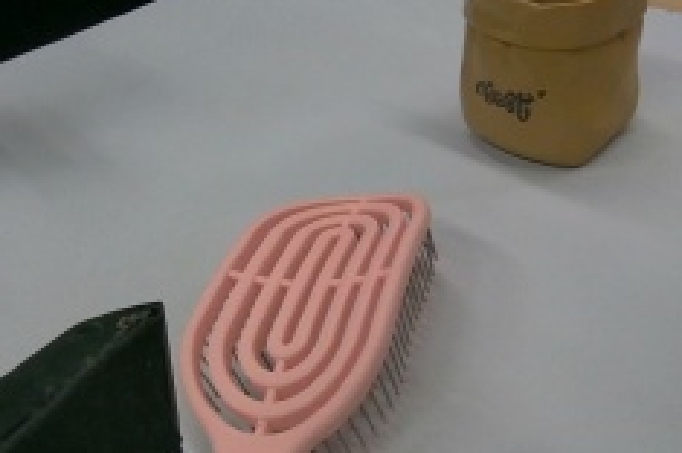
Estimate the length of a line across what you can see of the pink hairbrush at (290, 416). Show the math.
Physical size ≈ 5.8 cm
Edge pixels: (185, 384), (365, 440)
Apparent size = sqrt((365 - 185)^2 + (440 - 384)^2) = 189 px
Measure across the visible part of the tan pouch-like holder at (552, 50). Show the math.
Physical size ≈ 7.5 cm
Edge pixels: (465, 44), (635, 60)
Apparent size = sqrt((635 - 465)^2 + (60 - 44)^2) = 171 px
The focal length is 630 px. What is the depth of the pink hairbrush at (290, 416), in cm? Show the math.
Distance = focal length * physical size / apparent size = 630 * 5.8 / 189 = 19.3 cm
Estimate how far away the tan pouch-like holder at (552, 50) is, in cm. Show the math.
Distance = focal length * physical size / apparent size = 630 * 7.5 / 171 = 27.6 cm
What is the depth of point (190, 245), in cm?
29.6
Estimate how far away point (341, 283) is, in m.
0.209
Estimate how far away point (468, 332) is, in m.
0.231
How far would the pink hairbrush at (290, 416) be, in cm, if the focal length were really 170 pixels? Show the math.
Distance = focal length * physical size / apparent size = 170 * 5.8 / 189 = 5.2 cm
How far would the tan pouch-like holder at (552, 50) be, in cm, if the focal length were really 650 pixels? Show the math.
Distance = focal length * physical size / apparent size = 650 * 7.5 / 171 = 28.5 cm
